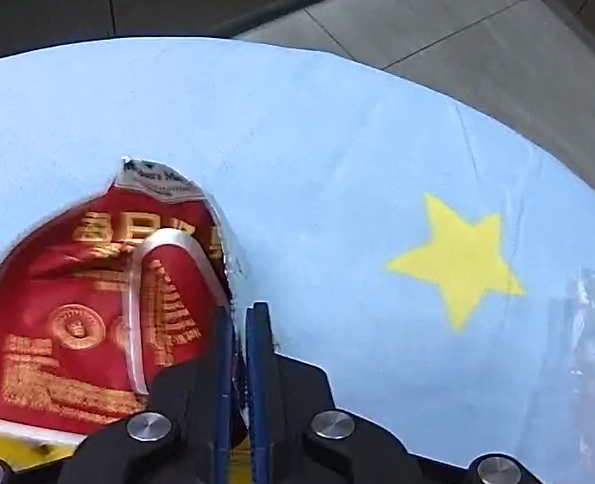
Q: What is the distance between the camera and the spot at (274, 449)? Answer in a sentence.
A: The estimated depth of the spot at (274, 449) from the camera is 7.8 cm.
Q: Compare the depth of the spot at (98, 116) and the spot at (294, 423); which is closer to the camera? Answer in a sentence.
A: In this photo, of the spot at (98, 116) and the spot at (294, 423), the one closer to the camera is the spot at (294, 423).
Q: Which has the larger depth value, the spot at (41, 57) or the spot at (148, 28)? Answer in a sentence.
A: When the spot at (41, 57) and the spot at (148, 28) are compared by camera distance, the farther is the spot at (148, 28).
